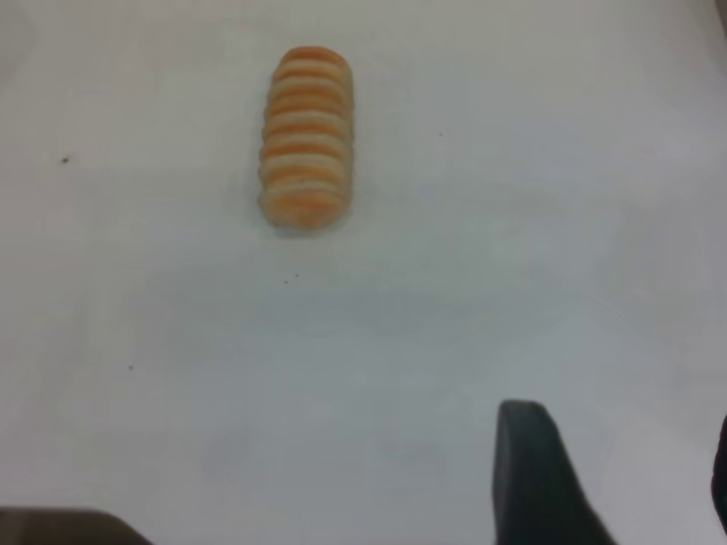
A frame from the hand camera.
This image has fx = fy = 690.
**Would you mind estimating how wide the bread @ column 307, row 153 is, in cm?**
That'd be about 6.1 centimetres.

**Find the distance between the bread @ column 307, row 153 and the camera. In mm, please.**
Maybe 458 millimetres.

